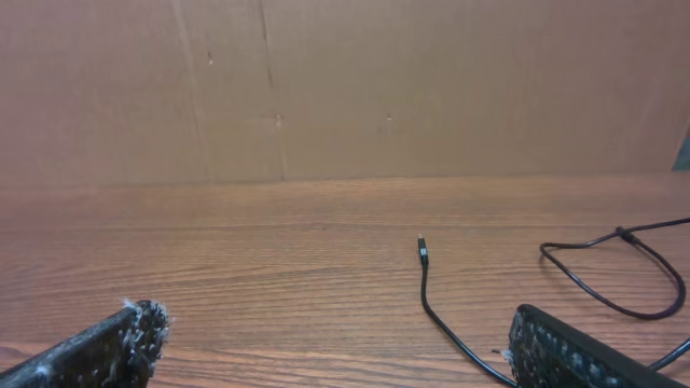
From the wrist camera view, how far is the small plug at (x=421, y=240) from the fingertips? About 0.354 m.
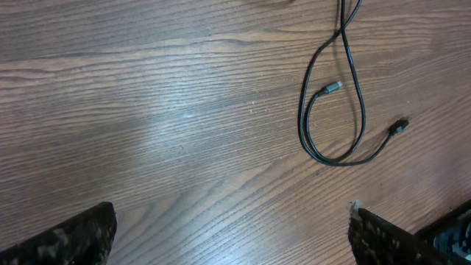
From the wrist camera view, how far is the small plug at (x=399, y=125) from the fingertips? About 0.390 m.
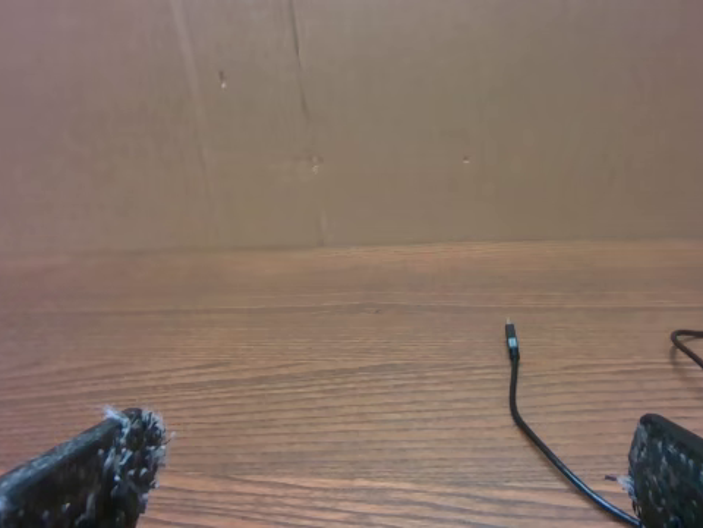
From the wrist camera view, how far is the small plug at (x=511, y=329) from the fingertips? About 0.354 m.
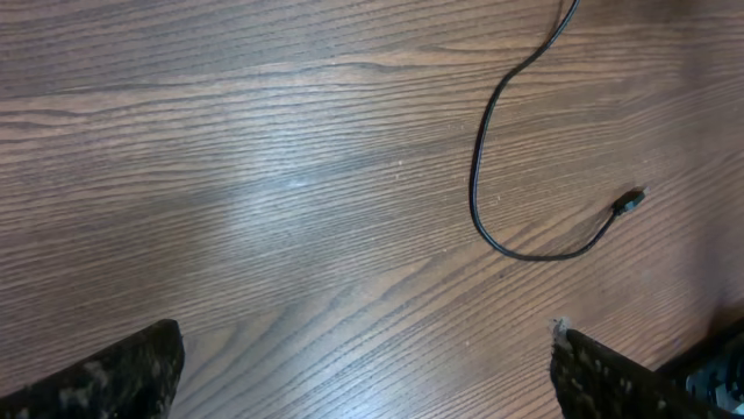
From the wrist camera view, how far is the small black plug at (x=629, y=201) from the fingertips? About 0.386 m.
